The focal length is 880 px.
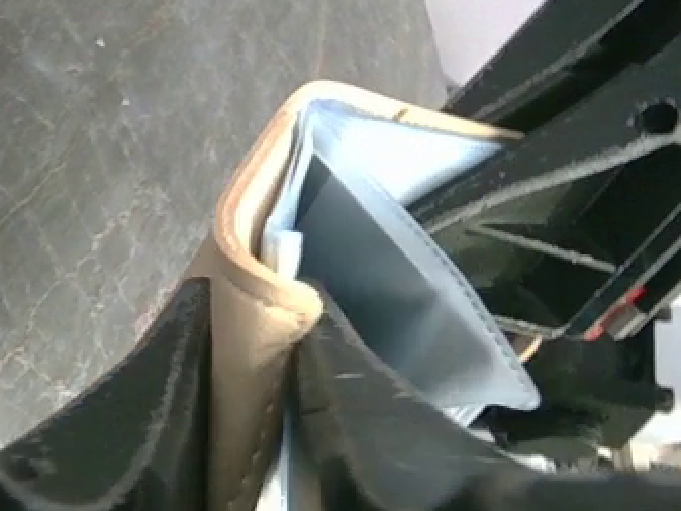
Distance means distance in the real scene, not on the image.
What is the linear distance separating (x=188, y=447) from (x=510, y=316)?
0.147 metres

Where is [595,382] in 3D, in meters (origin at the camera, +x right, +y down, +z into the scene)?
(0.123, 0.061, 0.445)

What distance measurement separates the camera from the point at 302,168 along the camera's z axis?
146 mm

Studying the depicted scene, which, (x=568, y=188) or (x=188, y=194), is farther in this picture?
(x=188, y=194)

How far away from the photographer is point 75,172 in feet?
0.936

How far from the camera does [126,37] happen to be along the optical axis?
31.3cm

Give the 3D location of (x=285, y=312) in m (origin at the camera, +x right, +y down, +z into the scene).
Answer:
(-0.008, 0.007, 0.117)

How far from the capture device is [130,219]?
312mm

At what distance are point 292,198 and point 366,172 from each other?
0.095 feet

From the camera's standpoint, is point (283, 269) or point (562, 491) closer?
point (562, 491)

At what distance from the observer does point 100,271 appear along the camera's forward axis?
296 mm

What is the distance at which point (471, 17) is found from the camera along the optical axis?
2.288 feet

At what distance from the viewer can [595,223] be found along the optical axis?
8.76 inches

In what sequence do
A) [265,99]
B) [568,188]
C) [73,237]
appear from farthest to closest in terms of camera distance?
[265,99] → [73,237] → [568,188]

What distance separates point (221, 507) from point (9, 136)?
180 millimetres

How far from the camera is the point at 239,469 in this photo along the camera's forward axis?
116 millimetres

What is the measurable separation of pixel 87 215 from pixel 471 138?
15.5 cm

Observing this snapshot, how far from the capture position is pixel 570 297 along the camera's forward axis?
22.8 cm

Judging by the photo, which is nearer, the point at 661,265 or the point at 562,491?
the point at 562,491

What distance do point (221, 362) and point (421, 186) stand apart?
0.080 m

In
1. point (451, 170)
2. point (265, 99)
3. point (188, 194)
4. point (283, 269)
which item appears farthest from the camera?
point (265, 99)

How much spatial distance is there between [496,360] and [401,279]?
0.074 feet

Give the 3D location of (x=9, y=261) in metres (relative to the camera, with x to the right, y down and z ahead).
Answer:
(-0.100, 0.002, 0.257)
